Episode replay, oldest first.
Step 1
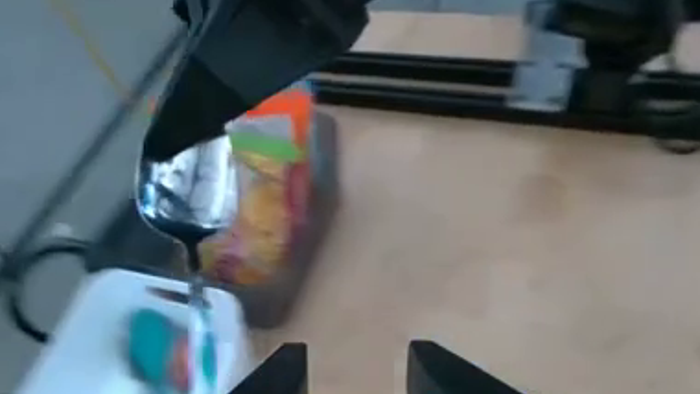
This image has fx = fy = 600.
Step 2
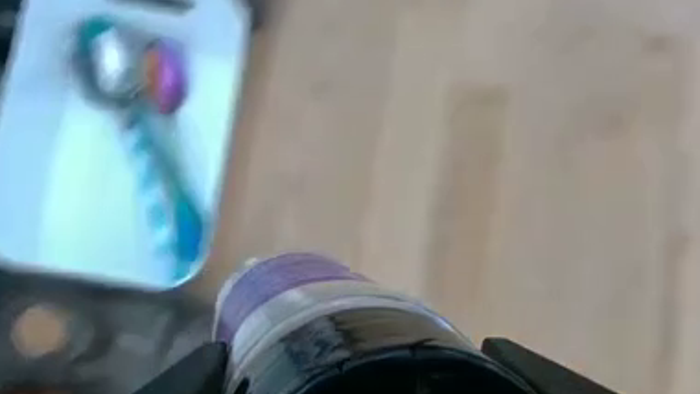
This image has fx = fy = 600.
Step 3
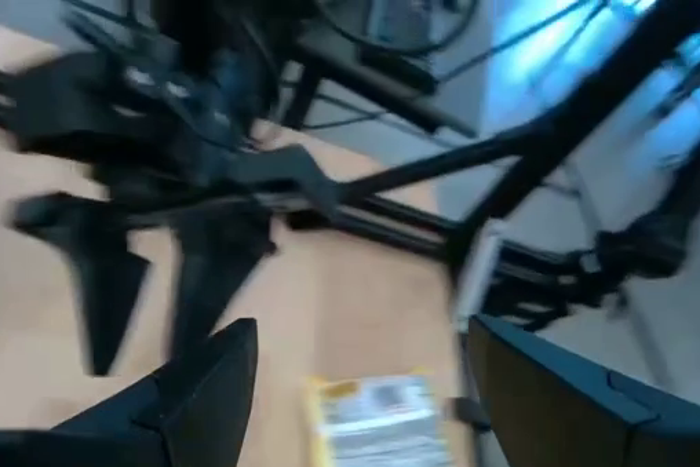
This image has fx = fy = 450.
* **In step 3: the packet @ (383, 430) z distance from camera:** 41.8 cm.
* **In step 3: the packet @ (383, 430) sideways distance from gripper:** Right 5.1 cm.
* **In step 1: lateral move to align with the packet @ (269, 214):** Left 3.3 cm.
